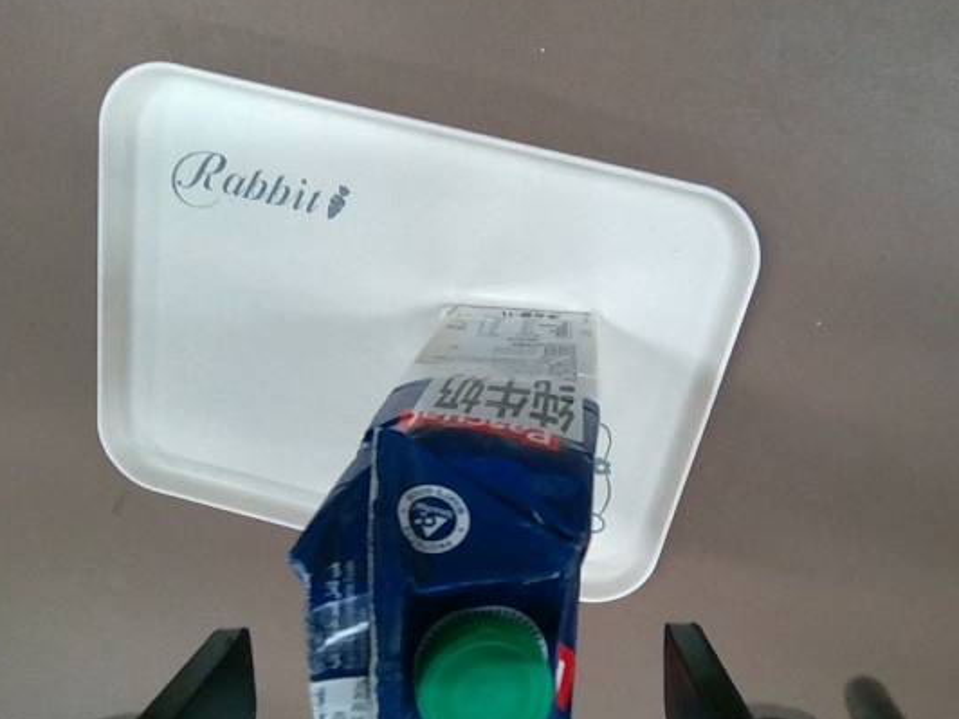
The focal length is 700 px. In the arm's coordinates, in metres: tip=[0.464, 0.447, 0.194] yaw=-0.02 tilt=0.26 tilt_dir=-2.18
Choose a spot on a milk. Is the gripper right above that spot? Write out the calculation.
Milk: pixel (467, 563)
Where the gripper would land: (459, 636)
Error right in the picture ≈ 0.003 m
Error up in the picture ≈ 0.020 m
Picture right, in the arm's axes = (cos(yaw), sin(yaw)) = (cos(-0.02), sin(-0.02)) = (1.000, -0.020)
Picture up, in the arm's axes = (-sin(yaw), cos(yaw)) = (0.020, 1.000)
Move = error right * picture right + error up * picture up = 0.003 * (1.000, -0.020) + 0.020 * (0.020, 1.000) = (0.003, 0.020) m
Target = tip + move = (0.464, 0.447) + (0.003, 0.020) = (0.467, 0.467) m
Length of the move = sqrt(0.003^2 + 0.020^2) = 0.02022 m
Lined up (within 0.02 m)? 0.02022 >= 0.02, so no
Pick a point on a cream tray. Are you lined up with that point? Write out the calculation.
Cream tray: pixel (249, 345)
Where the gripper would land: (459, 636)
Error right in the picture ≈ -0.149 m
Error up in the picture ≈ 0.012 m
Picture right, in the arm's axes = (cos(yaw), sin(yaw)) = (cos(-0.02), sin(-0.02)) = (1.000, -0.020)
Picture up, in the arm's axes = (-sin(yaw), cos(yaw)) = (0.020, 1.000)
Move = error right * picture right + error up * picture up = -0.149 * (1.000, -0.020) + 0.012 * (0.020, 1.000) = (-0.149, 0.015) m
Target = tip + move = (0.464, 0.447) + (-0.149, 0.015) = (0.315, 0.462) m
Length of the move = sqrt((-0.149)^2 + 0.015^2) = 0.150 m
Lined up (within 0.02 m)? 0.150 >= 0.02, so no
